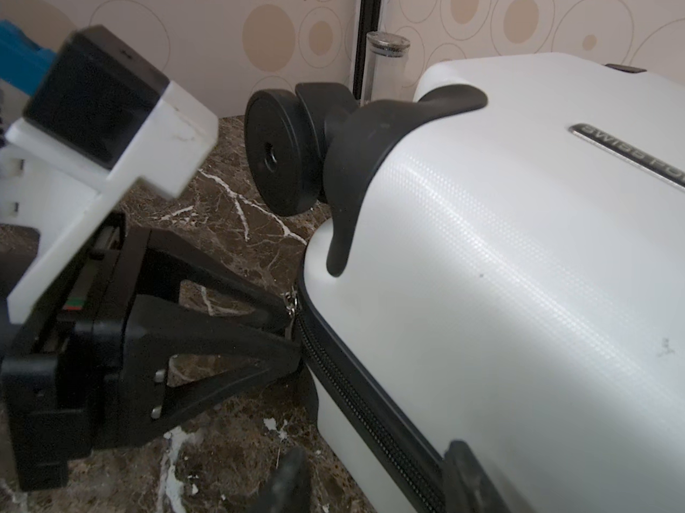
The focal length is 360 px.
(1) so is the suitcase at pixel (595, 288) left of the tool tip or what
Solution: Nope.
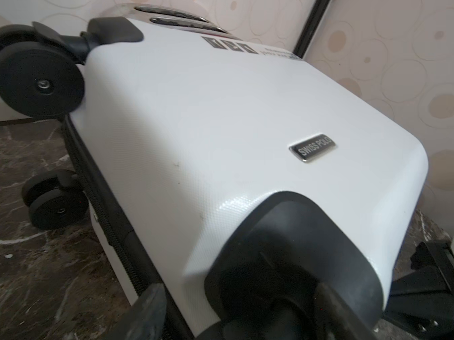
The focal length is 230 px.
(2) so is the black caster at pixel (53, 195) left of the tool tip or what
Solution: Yep.
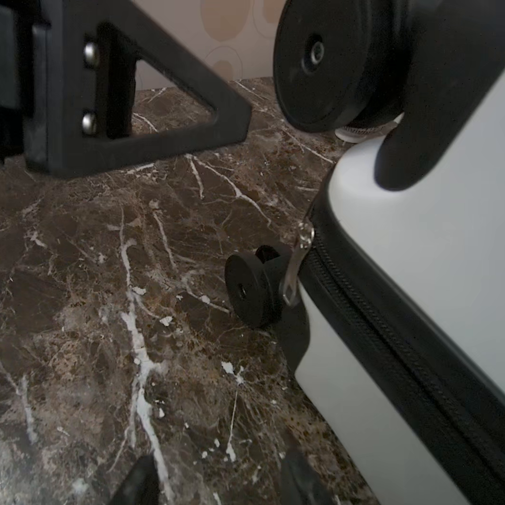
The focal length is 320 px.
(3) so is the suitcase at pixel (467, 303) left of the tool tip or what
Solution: Nope.
